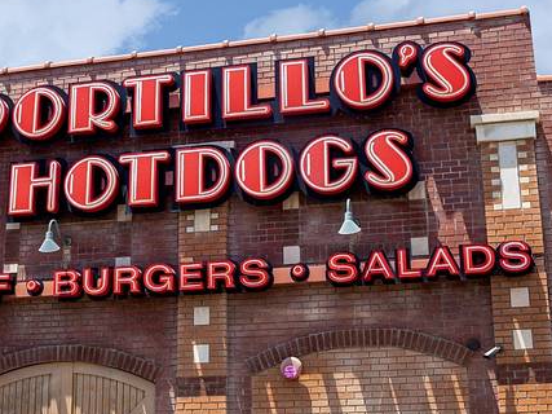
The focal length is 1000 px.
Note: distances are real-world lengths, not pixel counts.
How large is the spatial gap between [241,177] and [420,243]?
341 cm

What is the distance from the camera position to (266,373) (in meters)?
17.5

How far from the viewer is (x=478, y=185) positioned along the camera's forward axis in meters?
17.6

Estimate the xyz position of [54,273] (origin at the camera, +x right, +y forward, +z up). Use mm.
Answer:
(-4111, 18477, -1239)

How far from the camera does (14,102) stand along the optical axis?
20123 millimetres

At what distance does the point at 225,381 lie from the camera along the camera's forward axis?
17.3 meters

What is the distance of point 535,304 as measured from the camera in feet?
54.9

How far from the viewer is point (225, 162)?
60.4ft

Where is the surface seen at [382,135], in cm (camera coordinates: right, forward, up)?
(188, 1796, 128)

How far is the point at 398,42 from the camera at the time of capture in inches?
742

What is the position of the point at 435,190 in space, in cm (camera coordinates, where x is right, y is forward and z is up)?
(278, 1774, 28)

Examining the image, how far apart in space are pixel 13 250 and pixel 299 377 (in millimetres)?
6157

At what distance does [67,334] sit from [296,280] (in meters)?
4.46

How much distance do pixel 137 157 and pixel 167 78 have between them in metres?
1.67

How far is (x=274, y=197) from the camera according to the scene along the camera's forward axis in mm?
17993

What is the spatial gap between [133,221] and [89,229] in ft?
2.99

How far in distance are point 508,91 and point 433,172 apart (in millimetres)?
1977

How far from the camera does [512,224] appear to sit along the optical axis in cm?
1714
